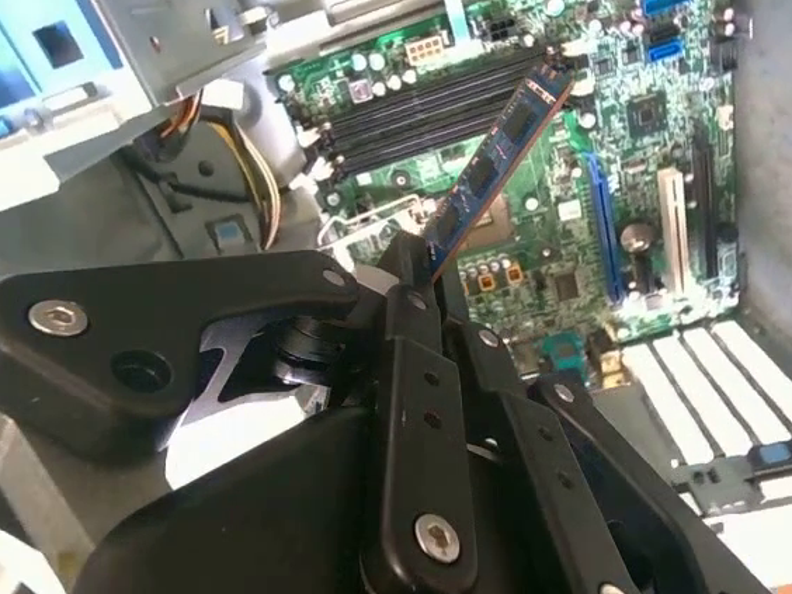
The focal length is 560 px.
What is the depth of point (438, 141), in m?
0.318
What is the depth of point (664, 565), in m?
0.083
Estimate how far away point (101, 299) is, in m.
0.075
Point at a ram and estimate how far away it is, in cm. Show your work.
Location: (493, 163)
Edge pixels: (430, 250), (557, 72)
Span in pixels = √((557 − 430)² + (250 − 72)²) = 219 px
Actual span ≈ 5.3 cm
Distance = focal length × actual span ÷ span in pixels = 560 × 5.3 ÷ 219 = 13.6 cm
